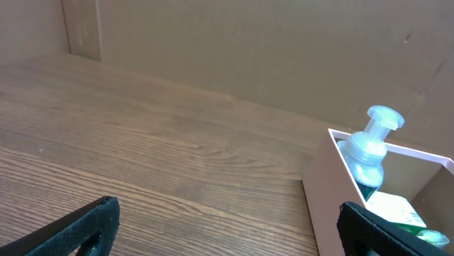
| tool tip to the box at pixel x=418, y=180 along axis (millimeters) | 213 |
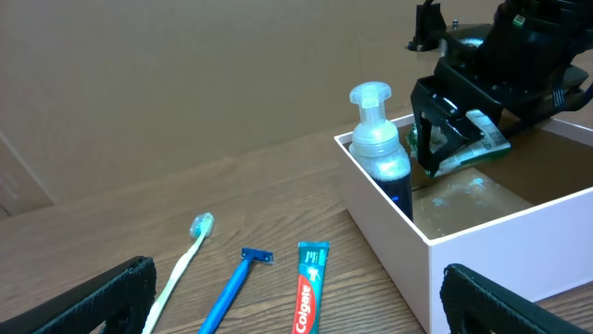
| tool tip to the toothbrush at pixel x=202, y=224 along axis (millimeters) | 267 |
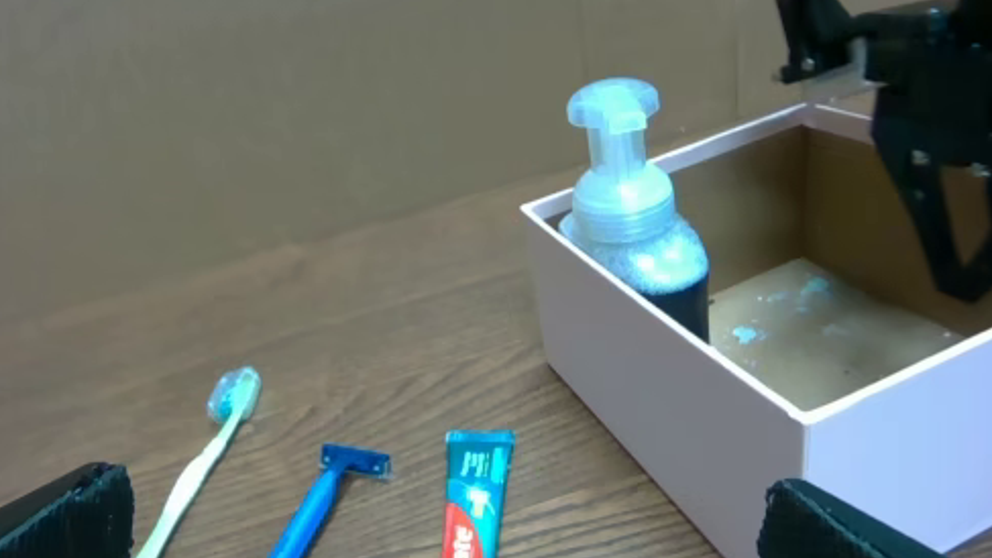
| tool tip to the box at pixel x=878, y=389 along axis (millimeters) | 81 |
